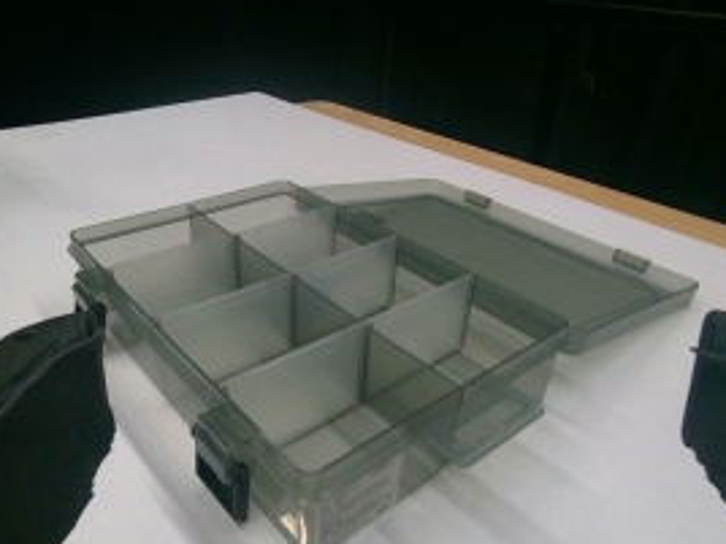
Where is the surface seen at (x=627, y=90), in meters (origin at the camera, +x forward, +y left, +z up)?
(1.702, -0.744, 0.511)

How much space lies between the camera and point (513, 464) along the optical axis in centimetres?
22.2

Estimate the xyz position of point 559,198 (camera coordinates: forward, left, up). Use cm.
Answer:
(46.6, -15.2, 5.7)

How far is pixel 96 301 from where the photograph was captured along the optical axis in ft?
0.820

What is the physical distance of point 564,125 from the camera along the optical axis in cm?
157.5

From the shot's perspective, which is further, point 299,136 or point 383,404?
point 299,136

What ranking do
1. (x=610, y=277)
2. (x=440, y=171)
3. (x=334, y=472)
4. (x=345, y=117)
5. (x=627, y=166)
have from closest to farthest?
(x=334, y=472) < (x=610, y=277) < (x=440, y=171) < (x=345, y=117) < (x=627, y=166)

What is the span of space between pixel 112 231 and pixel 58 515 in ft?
0.791

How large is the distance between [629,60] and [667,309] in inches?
62.96

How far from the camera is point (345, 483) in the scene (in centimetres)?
16.2

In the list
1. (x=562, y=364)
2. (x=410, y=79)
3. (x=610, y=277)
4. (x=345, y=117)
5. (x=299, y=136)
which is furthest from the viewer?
(x=410, y=79)

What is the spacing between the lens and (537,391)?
226 millimetres

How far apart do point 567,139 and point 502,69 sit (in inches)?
10.21

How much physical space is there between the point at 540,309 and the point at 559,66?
1415 millimetres

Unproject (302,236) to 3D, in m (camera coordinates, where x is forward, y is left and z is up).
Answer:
(0.316, 0.033, 0.019)

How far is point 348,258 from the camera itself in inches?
10.79

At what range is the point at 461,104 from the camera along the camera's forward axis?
163.9cm

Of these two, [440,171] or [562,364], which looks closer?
[562,364]

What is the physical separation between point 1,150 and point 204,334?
390mm

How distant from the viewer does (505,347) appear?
26.3 centimetres

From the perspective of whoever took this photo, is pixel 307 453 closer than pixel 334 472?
No

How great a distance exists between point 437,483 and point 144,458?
0.352 feet

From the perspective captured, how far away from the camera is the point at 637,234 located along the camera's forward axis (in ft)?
1.365
